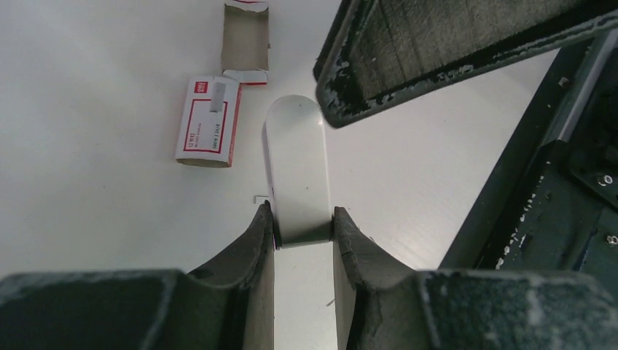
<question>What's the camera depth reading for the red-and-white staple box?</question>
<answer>About 9.0 in.</answer>
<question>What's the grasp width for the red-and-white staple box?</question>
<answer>About 1.6 in.</answer>
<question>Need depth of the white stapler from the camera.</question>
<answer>About 4.7 in.</answer>
